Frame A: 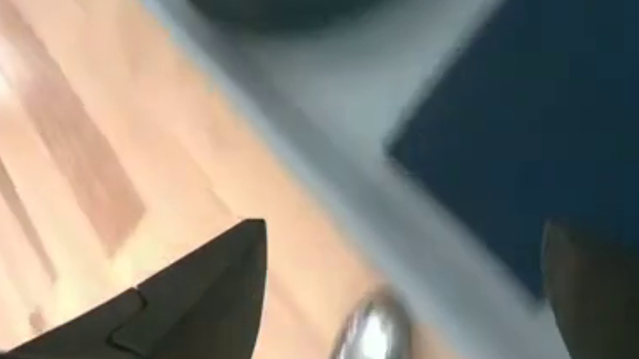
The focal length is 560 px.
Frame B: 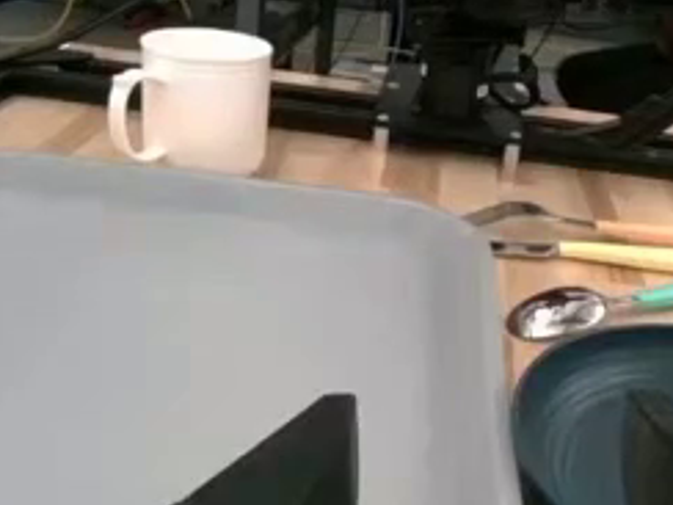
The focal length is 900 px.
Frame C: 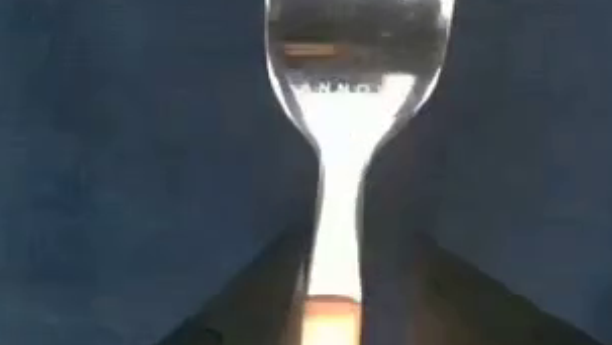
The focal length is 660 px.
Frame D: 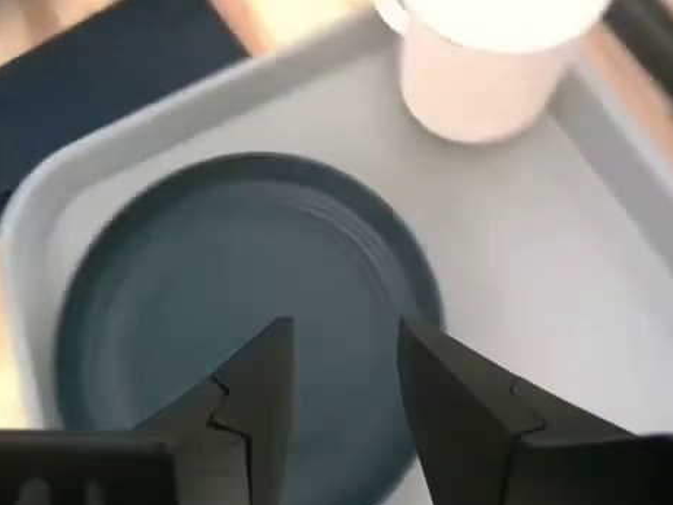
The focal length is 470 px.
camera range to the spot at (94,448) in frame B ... 360mm
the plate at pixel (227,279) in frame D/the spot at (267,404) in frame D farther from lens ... the plate at pixel (227,279) in frame D
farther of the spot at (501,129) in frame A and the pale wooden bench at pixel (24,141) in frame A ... the pale wooden bench at pixel (24,141) in frame A
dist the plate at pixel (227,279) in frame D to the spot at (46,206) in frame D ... 131mm
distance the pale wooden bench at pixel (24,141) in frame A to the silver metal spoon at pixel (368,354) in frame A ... 319mm
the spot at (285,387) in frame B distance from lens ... 408mm
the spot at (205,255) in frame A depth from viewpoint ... 89mm
